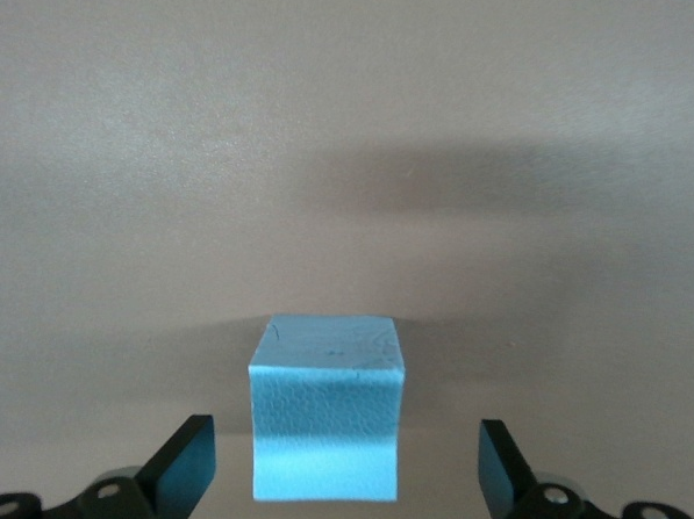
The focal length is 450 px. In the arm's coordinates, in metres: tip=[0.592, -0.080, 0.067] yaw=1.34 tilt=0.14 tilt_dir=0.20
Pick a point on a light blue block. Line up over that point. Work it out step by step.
Light blue block: at (327, 423)
Going straight down, the gripper lands at: (347, 433)
Offset right in the image ≈ -0.008 m
Offset up in the image ≈ 0.004 m
Image right, in the arm's axes = (cos(yaw), sin(yaw)) = (cos(1.34), sin(1.34)) = (0.229, 0.973)
Image up, in the arm's axes = (-sin(yaw), cos(yaw)) = (-0.973, 0.229)
Move = offset right × image right + offset up × image up = -0.008 × (0.229, 0.973) + 0.004 × (-0.973, 0.229) = (-0.006, -0.007) m
New position = tip + move = (0.592, -0.080) + (-0.006, -0.007) = (0.586, -0.087) m
Length of the move = √((-0.006)² + (-0.007)²) = 0.009 m
Lined up to begin with (within 0.02 m)? 0.009 < 0.02, so yes
